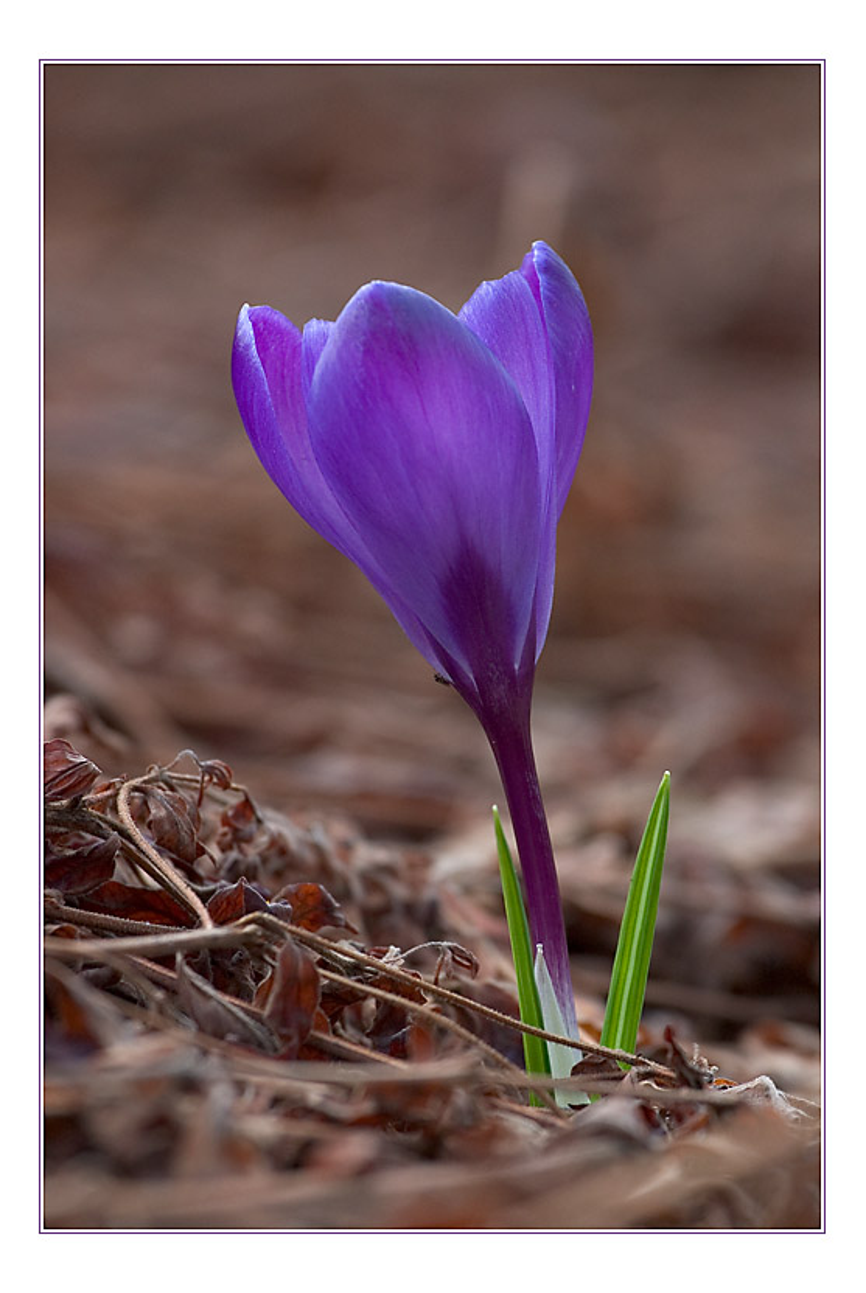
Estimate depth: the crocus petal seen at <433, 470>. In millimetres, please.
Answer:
222 mm.
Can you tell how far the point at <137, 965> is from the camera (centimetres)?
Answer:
22.4 cm.
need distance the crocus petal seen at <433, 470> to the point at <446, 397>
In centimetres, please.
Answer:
0.9 cm.
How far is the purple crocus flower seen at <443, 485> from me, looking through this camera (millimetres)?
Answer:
224 mm.
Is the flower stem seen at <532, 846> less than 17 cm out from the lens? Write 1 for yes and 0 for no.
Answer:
0
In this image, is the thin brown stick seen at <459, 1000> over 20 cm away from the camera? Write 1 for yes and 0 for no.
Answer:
1
